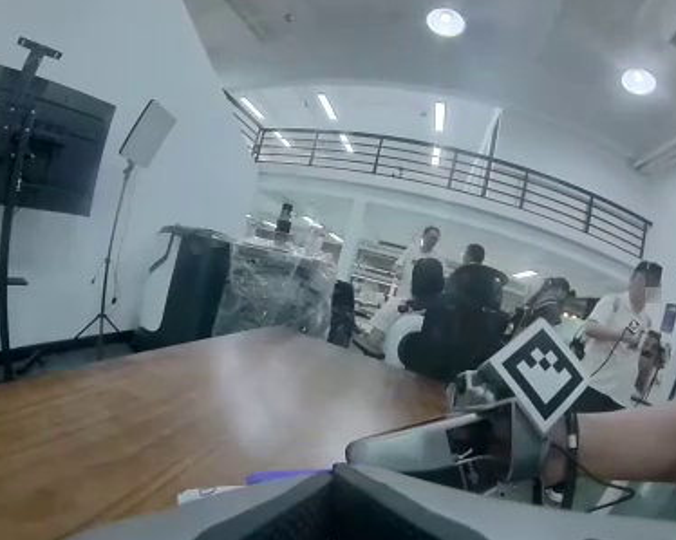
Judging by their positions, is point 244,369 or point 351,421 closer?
point 351,421

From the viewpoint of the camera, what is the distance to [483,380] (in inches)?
7.78

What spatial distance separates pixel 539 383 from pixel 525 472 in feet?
0.209

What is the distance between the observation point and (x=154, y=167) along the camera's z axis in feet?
6.012

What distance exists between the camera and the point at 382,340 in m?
1.314

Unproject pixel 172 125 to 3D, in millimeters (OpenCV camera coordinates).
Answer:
(-1044, -995, 1598)

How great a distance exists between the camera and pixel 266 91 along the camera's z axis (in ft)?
20.374

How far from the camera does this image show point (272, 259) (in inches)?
54.82

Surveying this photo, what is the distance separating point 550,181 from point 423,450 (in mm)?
5489

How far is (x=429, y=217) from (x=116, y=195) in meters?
4.046

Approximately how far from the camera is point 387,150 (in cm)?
490.5

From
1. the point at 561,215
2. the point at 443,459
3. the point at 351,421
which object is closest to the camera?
the point at 443,459

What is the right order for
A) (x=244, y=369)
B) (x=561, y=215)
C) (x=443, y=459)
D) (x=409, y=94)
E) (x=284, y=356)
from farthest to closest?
(x=409, y=94), (x=561, y=215), (x=284, y=356), (x=244, y=369), (x=443, y=459)

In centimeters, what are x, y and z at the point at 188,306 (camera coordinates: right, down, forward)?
(-100.2, 20.9, 168.7)

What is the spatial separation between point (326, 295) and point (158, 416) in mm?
1388

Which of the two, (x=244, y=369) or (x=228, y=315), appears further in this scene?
(x=228, y=315)

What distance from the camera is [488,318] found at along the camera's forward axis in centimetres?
103.9

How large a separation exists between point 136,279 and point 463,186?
4.710 meters

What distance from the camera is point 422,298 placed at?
131.9cm

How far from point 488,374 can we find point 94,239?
2.179 m

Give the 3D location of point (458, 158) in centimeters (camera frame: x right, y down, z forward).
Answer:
(204.9, -200.3, 459.1)

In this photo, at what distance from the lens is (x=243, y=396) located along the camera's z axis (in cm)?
38.5

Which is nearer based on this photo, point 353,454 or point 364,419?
point 353,454
